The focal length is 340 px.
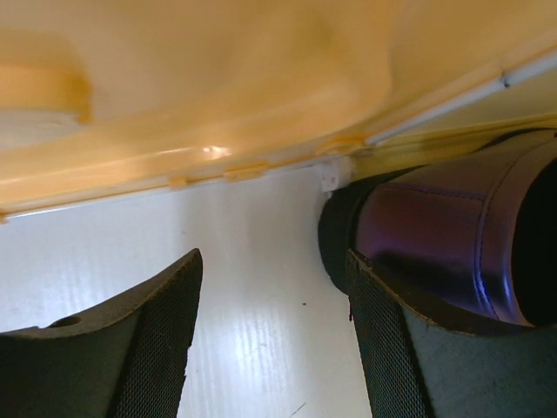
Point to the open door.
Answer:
(218, 78)

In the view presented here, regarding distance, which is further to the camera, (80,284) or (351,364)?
(351,364)

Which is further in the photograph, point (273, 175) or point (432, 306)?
point (273, 175)

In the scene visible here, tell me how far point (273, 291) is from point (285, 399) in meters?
0.064

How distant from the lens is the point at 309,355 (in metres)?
0.204

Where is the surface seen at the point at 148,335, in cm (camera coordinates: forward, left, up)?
(8.6, 3.3, -3.2)

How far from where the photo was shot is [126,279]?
0.586 ft

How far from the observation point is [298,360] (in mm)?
202

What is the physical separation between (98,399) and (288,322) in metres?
0.146

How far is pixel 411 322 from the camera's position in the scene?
7.7cm

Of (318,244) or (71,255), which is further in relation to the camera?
(318,244)

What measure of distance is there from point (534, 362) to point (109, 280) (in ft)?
0.592

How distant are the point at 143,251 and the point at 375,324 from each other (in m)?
0.129

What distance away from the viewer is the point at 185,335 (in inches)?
4.76

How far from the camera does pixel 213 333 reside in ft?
0.623

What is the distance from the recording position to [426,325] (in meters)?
0.070

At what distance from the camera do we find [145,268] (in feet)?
0.595

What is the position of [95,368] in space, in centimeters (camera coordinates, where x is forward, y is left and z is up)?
(6.2, 3.3, -2.9)
